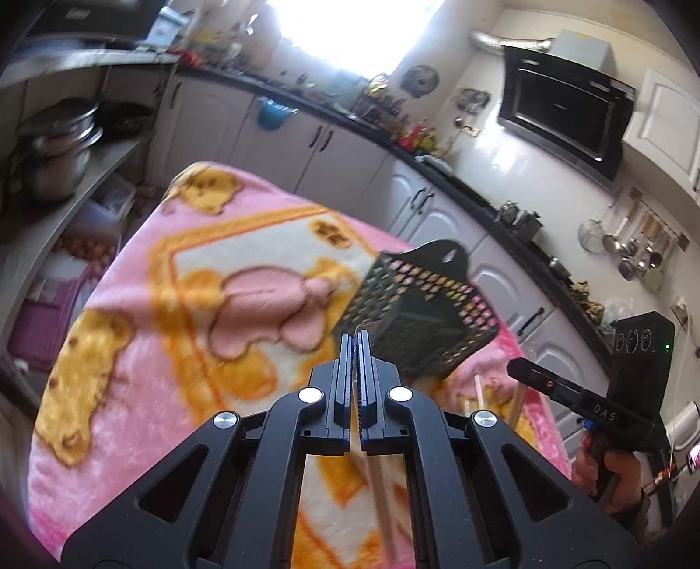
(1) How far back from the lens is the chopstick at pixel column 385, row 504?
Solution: The camera sees the chopstick at pixel column 385, row 504 at a depth of 7.0 in.
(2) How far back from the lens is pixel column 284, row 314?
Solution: The camera sees pixel column 284, row 314 at a depth of 11.7 in.
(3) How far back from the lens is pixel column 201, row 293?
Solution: The camera sees pixel column 201, row 293 at a depth of 9.9 in.
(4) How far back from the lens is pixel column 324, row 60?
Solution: The camera sees pixel column 324, row 60 at a depth of 53.9 in.
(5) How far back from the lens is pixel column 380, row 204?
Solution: The camera sees pixel column 380, row 204 at a depth of 58.4 in.
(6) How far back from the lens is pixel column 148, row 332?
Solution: The camera sees pixel column 148, row 332 at a depth of 7.7 in.
